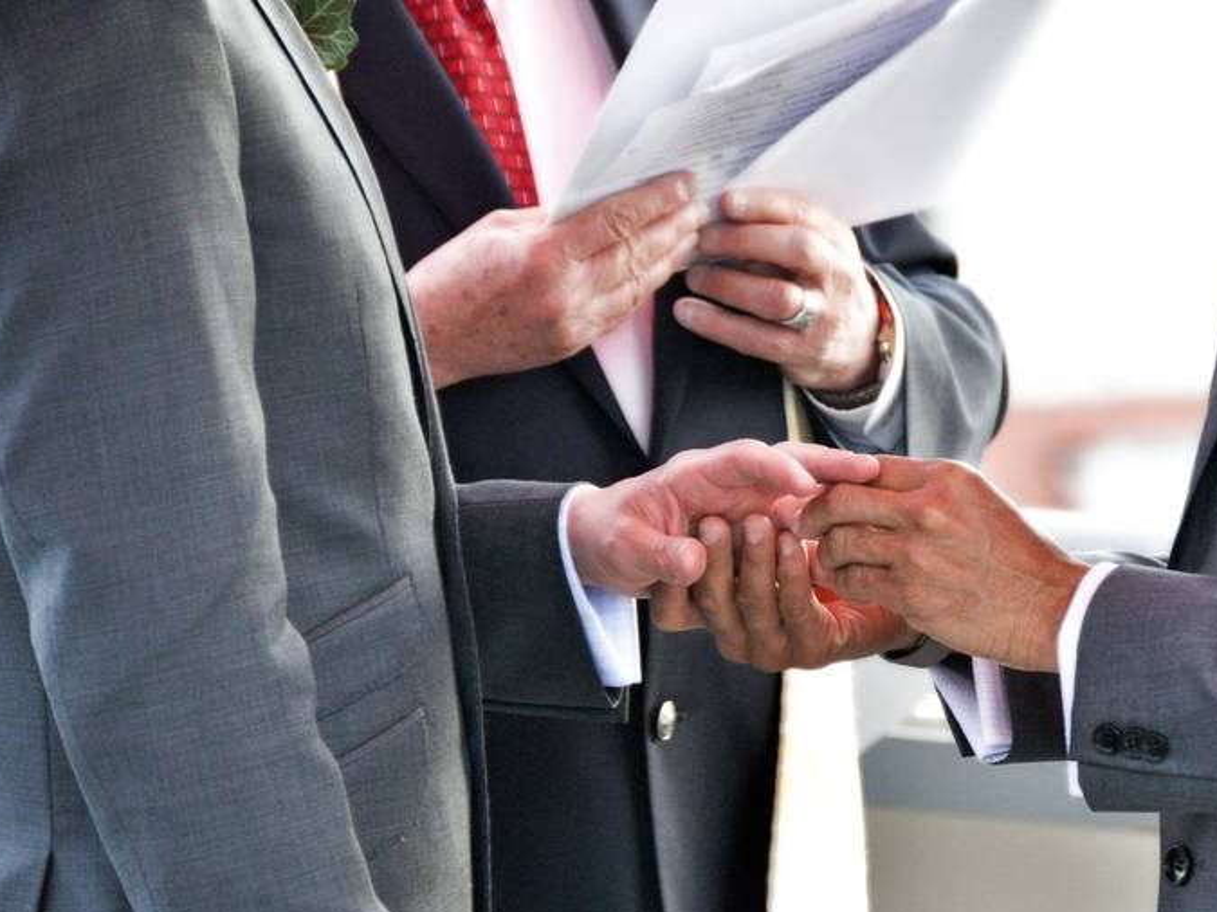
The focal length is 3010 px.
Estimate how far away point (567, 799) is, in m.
1.775
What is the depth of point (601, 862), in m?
1.771
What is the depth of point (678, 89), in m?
1.588
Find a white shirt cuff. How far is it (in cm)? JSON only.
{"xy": [1070, 655], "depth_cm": 150.4}
